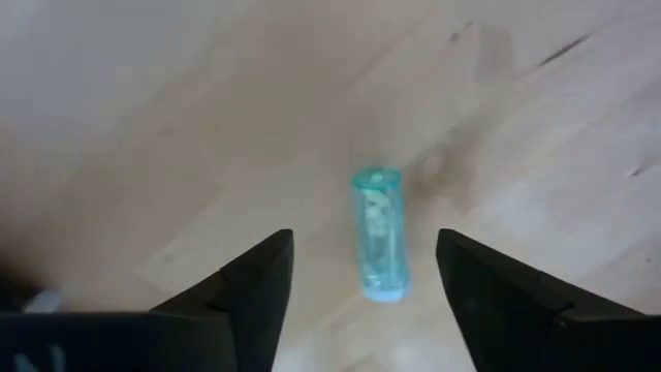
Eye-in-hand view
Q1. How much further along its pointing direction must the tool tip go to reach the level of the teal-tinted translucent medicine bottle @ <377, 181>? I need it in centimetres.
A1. 5.5 cm more.

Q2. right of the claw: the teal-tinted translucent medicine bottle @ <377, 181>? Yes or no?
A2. Yes

